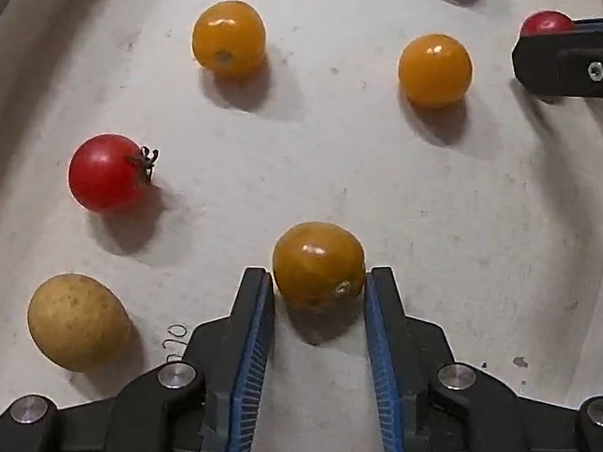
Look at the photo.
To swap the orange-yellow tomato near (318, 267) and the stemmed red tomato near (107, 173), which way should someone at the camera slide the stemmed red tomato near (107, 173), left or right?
right
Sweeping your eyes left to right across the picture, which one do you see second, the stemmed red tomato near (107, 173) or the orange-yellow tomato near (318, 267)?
the orange-yellow tomato
